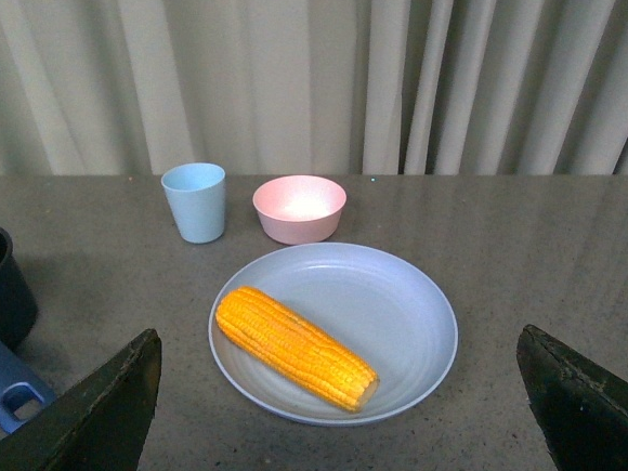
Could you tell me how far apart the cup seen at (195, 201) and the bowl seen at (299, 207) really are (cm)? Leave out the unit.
15.8
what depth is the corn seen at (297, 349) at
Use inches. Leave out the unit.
13.9
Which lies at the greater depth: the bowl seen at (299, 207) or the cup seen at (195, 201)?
bowl
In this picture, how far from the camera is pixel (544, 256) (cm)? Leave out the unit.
54.1
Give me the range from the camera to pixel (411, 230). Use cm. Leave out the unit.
59.1
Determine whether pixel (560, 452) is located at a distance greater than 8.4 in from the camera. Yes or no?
No
